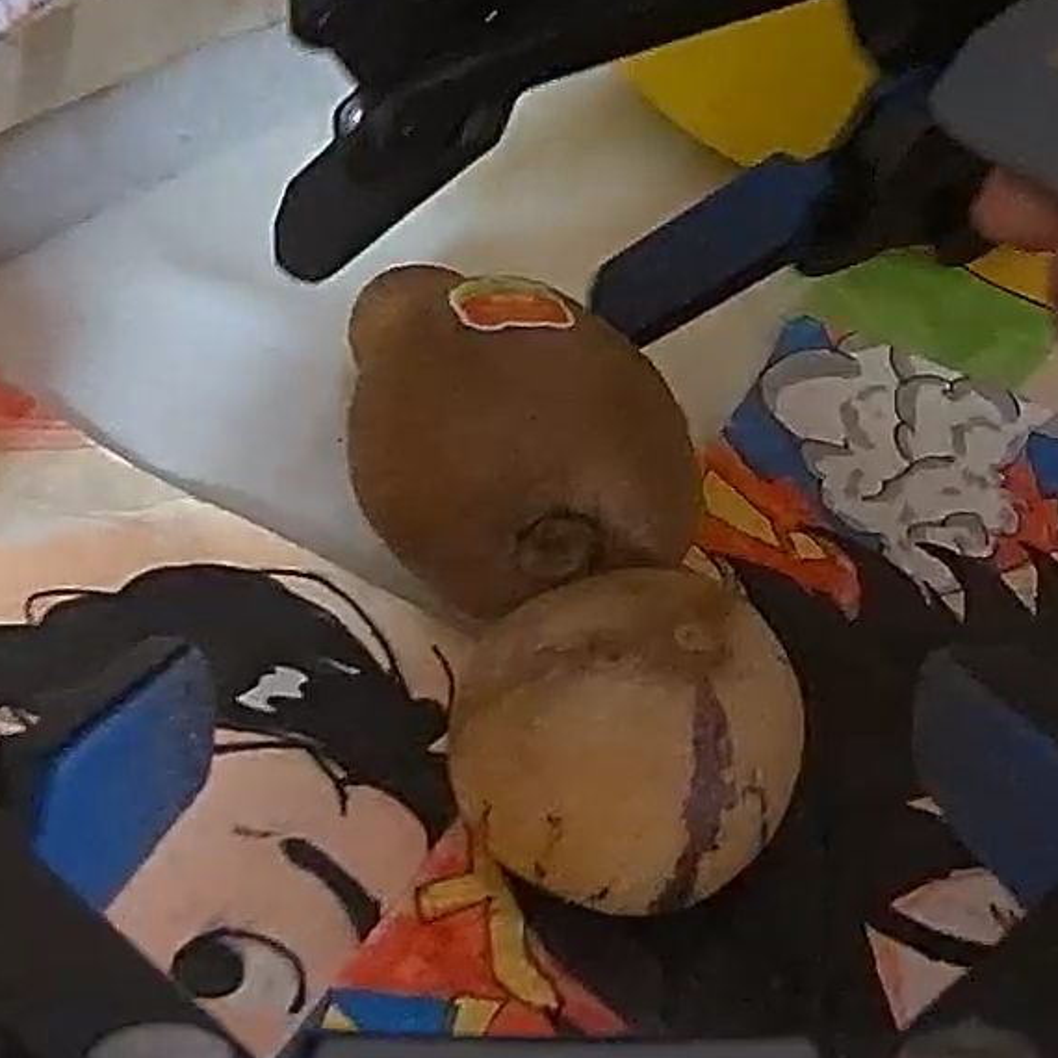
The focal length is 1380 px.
Measure the width of the mottled tan fruit near (630, 719) from the image.
a. 19.5 centimetres
b. 9.5 centimetres
c. 4.6 centimetres
d. 2.2 centimetres

c. 4.6 centimetres

